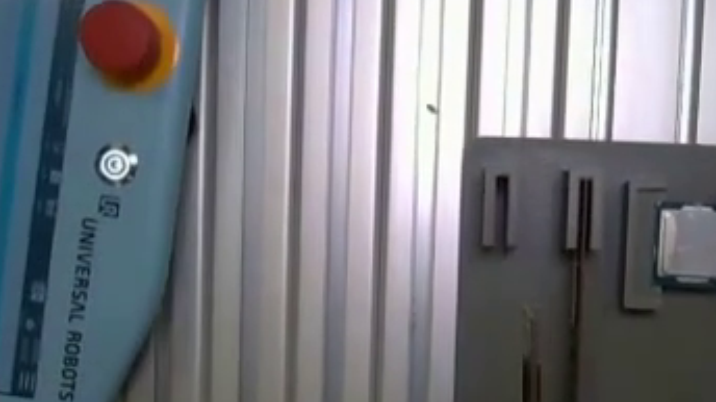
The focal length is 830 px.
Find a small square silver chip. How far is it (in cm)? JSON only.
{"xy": [698, 232], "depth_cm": 36.3}
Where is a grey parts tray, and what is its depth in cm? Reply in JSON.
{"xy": [698, 371], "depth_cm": 37.9}
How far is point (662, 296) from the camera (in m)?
0.376
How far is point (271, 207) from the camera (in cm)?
37.7
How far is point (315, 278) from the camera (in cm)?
38.0
